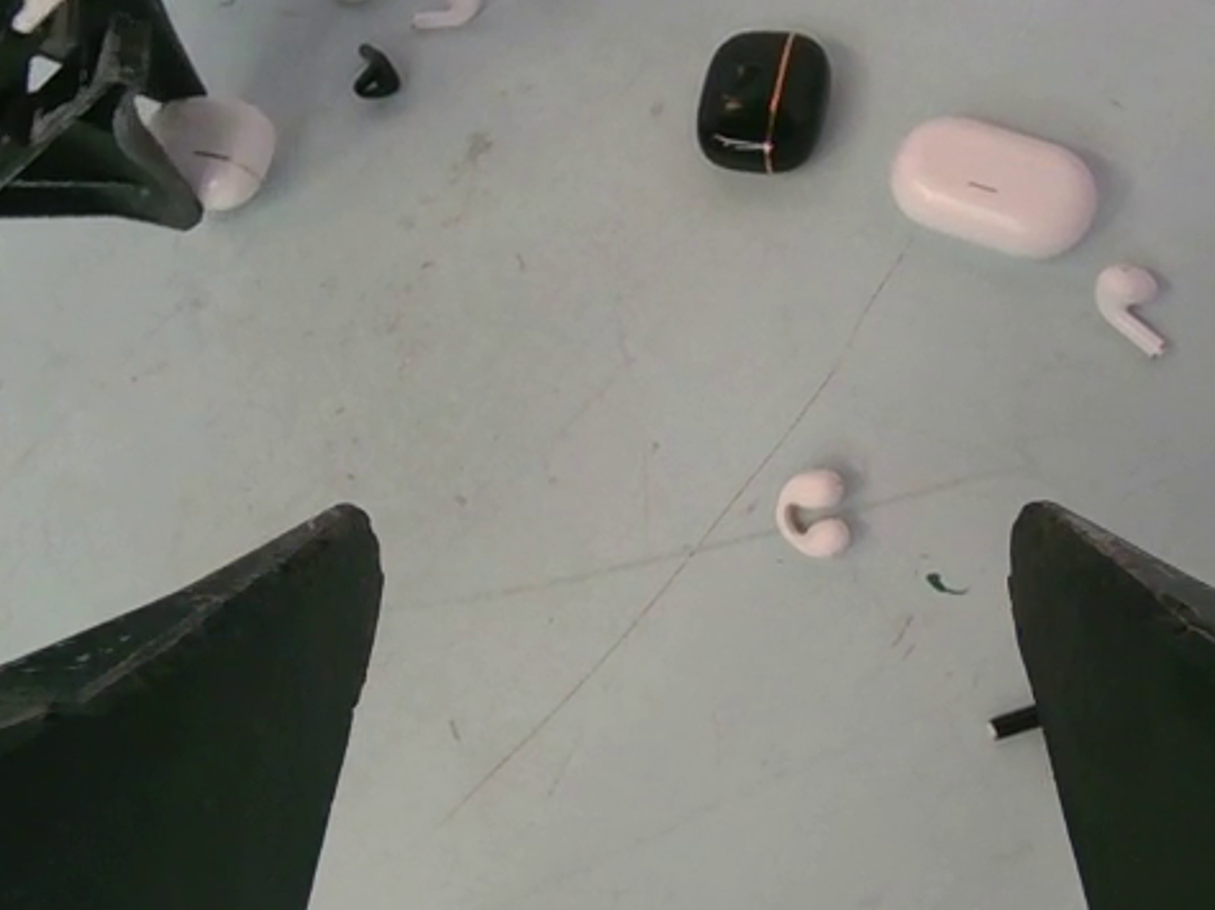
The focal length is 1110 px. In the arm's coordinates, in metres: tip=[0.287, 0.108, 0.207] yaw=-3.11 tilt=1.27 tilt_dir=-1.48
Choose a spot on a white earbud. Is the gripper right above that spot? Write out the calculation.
White earbud: at (816, 539)
Where the gripper would land: (822, 694)
Gap right in the image ≈ 0.001 m
Gap up in the image ≈ 0.045 m
Image right, in the arm's axes = (cos(yaw), sin(yaw)) = (cos(-3.11), sin(-3.11)) = (-1.000, -0.032)
Image up, in the arm's axes = (-sin(yaw), cos(yaw)) = (0.032, -1.000)
Move = gap right × image right + gap up × image up = 0.001 × (-1.000, -0.032) + 0.045 × (0.032, -1.000) = (0.000, -0.045) m
Target = tip + move = (0.287, 0.108) + (0.000, -0.045) = (0.287, 0.063) m
Distance to move = √(0.000² + (-0.045)²) = 0.045 m
Lined up (within 0.02 m)? 0.045 ≥ 0.02, so no
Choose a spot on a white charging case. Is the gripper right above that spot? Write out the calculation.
White charging case: at (998, 188)
Where the gripper would land: (822, 694)
Gap right in the image ≈ 0.067 m
Gap up in the image ≈ 0.151 m
Image right, in the arm's axes = (cos(yaw), sin(yaw)) = (cos(-3.11), sin(-3.11)) = (-1.000, -0.032)
Image up, in the arm's axes = (-sin(yaw), cos(yaw)) = (0.032, -1.000)
Move = gap right × image right + gap up × image up = 0.067 × (-1.000, -0.032) + 0.151 × (0.032, -1.000) = (-0.062, -0.153) m
Target = tip + move = (0.287, 0.108) + (-0.062, -0.153) = (0.225, -0.045) m
Distance to move = √((-0.062)² + (-0.153)²) = 0.165 m
Lined up (within 0.02 m)? 0.165 ≥ 0.02, so no
